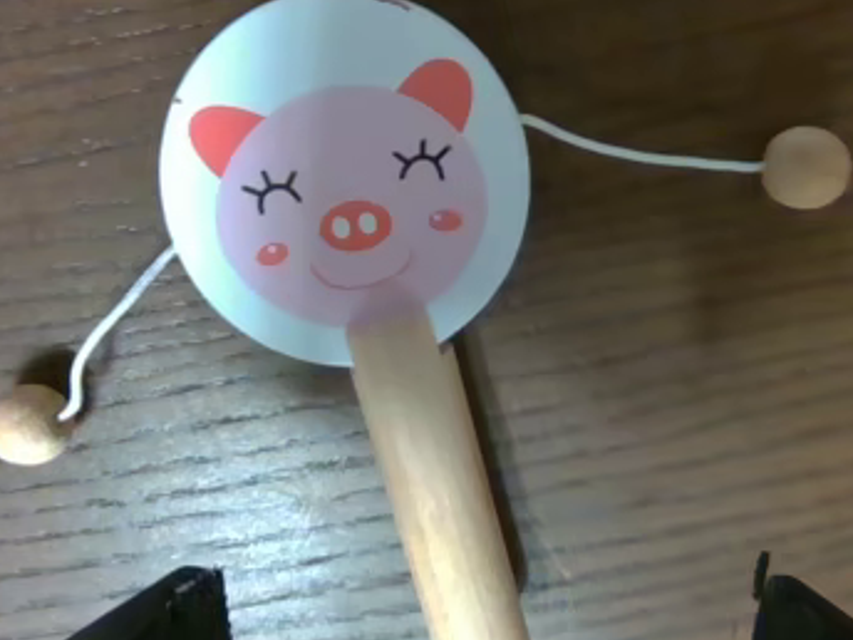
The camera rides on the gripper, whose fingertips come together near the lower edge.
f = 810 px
does the gripper's pointing line pass within 1.1 cm of the wooden handle at (407, 378)
Answer yes or no.
No
Along the approach direction, how far must the gripper still advance to reach the wooden handle at (407, 378)? No need to be exact.
Around 3 cm
